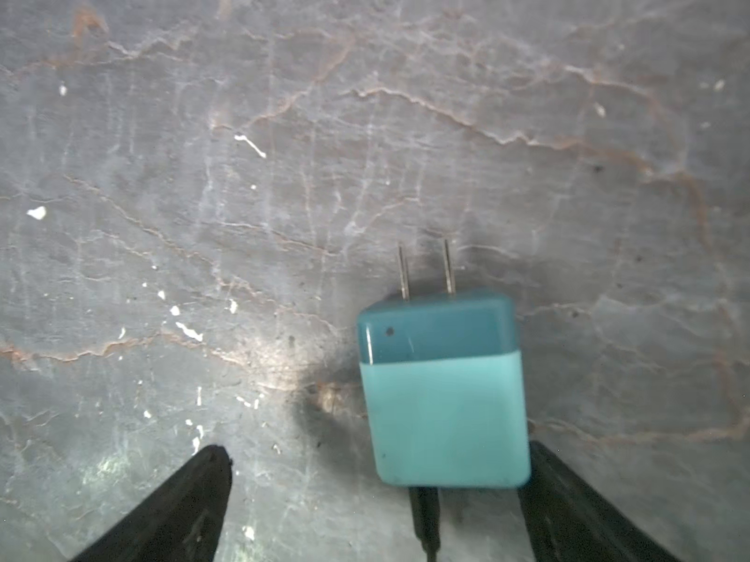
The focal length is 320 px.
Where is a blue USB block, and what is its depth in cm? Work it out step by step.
Location: (439, 346)
Endpoints: (366, 399), (522, 386)
Size in the image = sqrt((522 - 366)^2 + (399 - 386)^2) = 157 px
True size: about 3.9 cm
Depth = focal length * true size / size in the image = 320 * 3.9 / 157 = 7.9 cm
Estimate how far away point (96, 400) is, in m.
0.142
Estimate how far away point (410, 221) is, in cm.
10.5
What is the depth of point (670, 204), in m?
0.088
